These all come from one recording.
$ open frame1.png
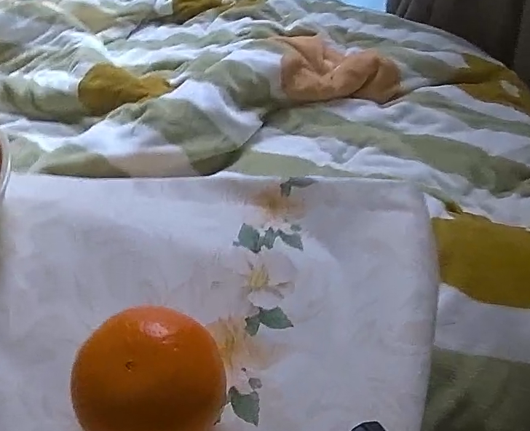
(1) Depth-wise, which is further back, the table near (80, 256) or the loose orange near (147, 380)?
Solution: The table.
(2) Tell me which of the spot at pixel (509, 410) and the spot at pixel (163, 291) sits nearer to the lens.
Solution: The spot at pixel (163, 291).
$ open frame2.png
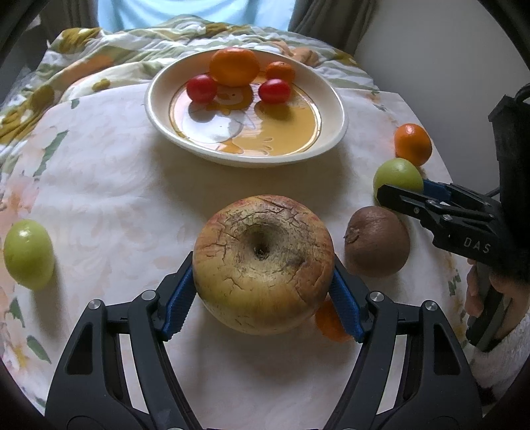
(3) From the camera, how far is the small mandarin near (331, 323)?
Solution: Around 9.9 centimetres.
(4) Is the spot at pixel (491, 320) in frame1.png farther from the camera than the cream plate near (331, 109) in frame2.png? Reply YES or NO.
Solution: YES.
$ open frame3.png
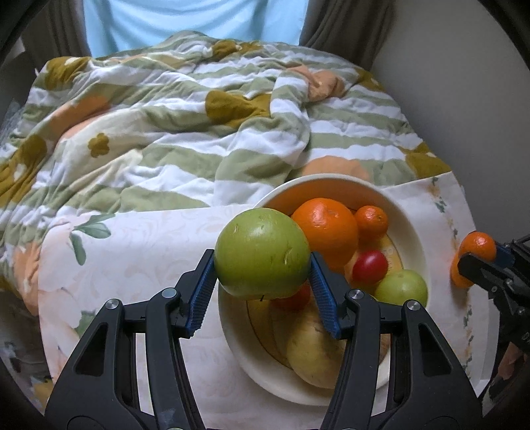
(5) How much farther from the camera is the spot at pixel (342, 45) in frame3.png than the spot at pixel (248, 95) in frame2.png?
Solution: 67.5 centimetres.
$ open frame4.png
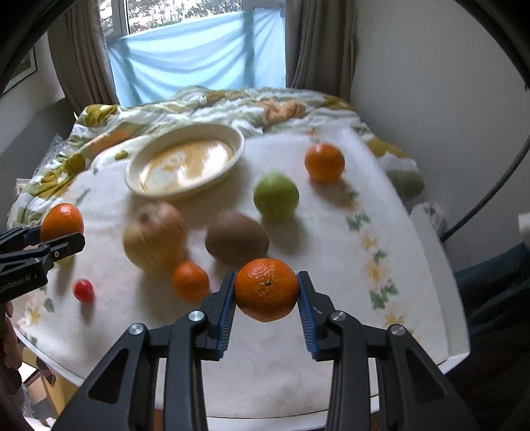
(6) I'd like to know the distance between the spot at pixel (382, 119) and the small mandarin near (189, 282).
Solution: Around 113.5 centimetres.
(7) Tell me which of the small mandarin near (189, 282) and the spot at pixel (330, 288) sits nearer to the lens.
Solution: The small mandarin near (189, 282).
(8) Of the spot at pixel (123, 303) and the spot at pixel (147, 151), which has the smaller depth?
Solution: The spot at pixel (123, 303).
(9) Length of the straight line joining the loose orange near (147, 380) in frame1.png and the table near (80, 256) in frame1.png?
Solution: Around 11.7 centimetres.
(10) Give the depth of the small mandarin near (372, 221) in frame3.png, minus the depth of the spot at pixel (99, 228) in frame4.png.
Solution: -7.6 centimetres.
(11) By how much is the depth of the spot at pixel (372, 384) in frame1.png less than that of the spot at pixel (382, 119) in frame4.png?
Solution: 65.7 centimetres.
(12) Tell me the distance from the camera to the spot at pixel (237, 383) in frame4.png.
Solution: Around 13.8 centimetres.
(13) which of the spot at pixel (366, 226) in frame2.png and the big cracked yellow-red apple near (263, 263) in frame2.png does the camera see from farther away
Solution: The spot at pixel (366, 226) in frame2.png.
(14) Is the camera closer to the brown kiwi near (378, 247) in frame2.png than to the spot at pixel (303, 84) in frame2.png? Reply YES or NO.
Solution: YES.
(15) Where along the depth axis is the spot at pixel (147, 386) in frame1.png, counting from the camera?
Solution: Around 13.5 centimetres.
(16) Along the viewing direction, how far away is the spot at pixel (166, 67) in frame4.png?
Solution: Around 101.5 centimetres.
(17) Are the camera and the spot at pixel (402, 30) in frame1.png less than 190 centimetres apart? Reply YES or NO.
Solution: YES.
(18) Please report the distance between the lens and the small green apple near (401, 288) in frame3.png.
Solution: Around 12.2 centimetres.
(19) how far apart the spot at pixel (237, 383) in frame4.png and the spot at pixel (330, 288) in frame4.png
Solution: Around 12.9 centimetres.
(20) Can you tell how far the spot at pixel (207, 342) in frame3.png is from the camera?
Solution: Around 13.1 centimetres.
